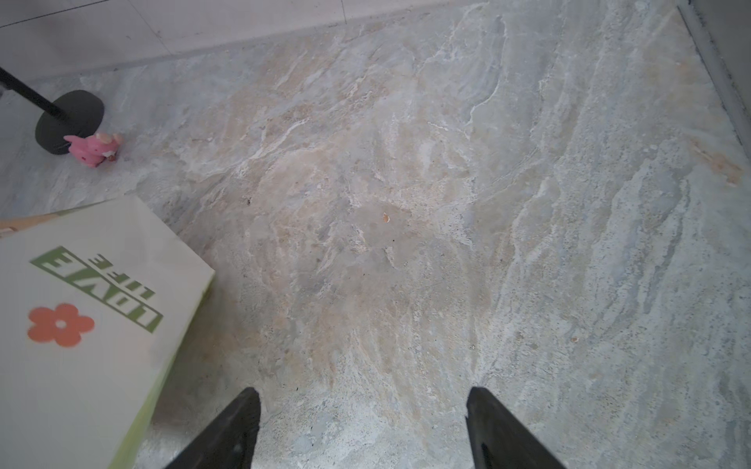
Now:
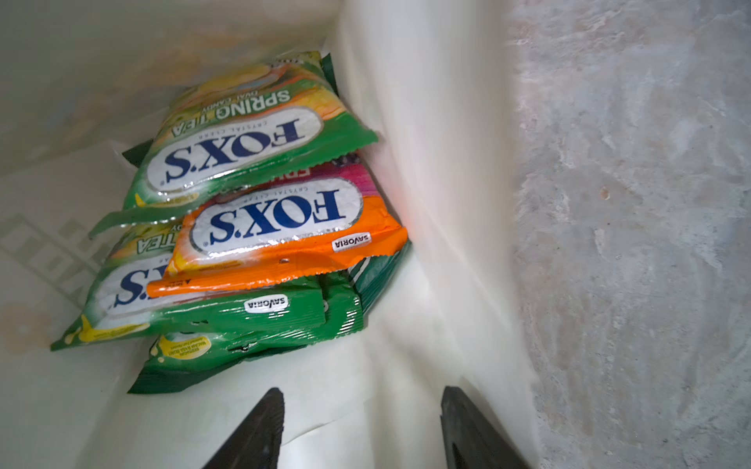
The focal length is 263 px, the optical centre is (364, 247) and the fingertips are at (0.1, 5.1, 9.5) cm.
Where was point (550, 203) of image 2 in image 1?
[350, 240]
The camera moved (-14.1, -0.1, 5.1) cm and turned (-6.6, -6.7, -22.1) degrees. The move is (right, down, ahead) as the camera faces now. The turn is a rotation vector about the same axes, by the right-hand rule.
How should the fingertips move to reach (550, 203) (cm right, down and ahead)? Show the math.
Match in image 1: (350, 240)
Lens distortion: small
With the camera's turn undone = (350, 240) rotated by (6.6, 6.7, 22.1) degrees = (390, 211)
Disparity in x = 390 − 550 = -160 px
Pixels from centre = 390 − 364 = 26 px
Depth = (focal length × move right − pixels from centre × move ahead) / disparity = (263 × (-14.1) − 26 × 5.1) / (-160) = (-3708.3 − 132.6) / (-160) = -3840.9 / (-160) = 24.0 cm
Right of the camera ≈ 17.0 cm
Down from the camera ≈ -3.8 cm
From the fingertips = (right, down, depth) − fingertips = (17.0, -3.8, 24.0) − (0.1, 5.1, 9.5) = (16.9, -8.9, 14.5) cm
If I closed now, would that point be between the fingertips? no
